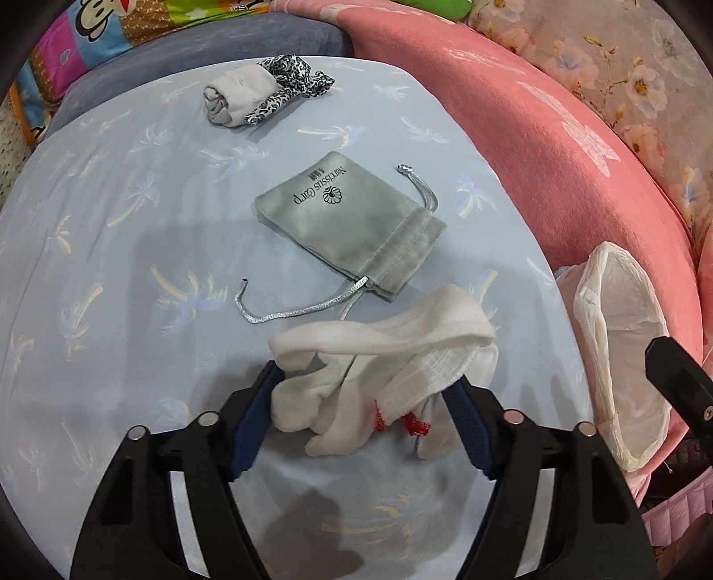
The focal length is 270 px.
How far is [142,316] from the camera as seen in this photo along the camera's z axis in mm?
112

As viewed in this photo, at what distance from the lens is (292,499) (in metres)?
0.094

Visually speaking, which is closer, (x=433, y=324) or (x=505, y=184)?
(x=433, y=324)

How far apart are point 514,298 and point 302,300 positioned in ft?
0.444

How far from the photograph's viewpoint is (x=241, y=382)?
0.112m

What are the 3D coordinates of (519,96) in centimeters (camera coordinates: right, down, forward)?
(22.4, -27.9, 26.9)

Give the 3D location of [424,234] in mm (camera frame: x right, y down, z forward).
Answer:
(37, -35, 160)

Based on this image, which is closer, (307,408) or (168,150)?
(307,408)

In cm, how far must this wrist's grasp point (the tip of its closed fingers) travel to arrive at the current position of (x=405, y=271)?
5.3

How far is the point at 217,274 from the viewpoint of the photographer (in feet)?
0.429

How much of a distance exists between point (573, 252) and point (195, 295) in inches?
16.97

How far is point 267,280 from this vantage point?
0.445ft

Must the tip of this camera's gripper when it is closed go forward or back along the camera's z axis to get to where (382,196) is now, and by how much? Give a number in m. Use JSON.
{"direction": "forward", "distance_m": 0.039}

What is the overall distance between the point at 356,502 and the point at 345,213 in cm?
15.5

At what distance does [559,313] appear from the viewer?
0.556 ft

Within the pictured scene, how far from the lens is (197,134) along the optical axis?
17.1 centimetres

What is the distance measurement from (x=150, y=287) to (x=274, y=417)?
0.330 feet

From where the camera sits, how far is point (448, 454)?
117 mm

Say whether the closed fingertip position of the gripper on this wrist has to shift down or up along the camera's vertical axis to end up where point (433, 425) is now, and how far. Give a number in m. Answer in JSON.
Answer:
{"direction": "down", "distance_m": 0.027}

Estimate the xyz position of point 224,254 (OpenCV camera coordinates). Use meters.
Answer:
(-0.076, -0.021, 0.136)

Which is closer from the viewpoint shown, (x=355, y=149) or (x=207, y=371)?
(x=207, y=371)

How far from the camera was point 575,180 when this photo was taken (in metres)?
0.257

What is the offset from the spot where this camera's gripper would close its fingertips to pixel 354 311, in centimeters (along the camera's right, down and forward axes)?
(-0.4, -2.5, 0.8)

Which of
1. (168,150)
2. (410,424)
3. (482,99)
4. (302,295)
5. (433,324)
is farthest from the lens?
(482,99)

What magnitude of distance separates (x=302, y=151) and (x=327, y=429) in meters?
0.180

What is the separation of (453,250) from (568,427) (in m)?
0.151

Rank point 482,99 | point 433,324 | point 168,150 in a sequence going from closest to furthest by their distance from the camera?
point 433,324, point 168,150, point 482,99
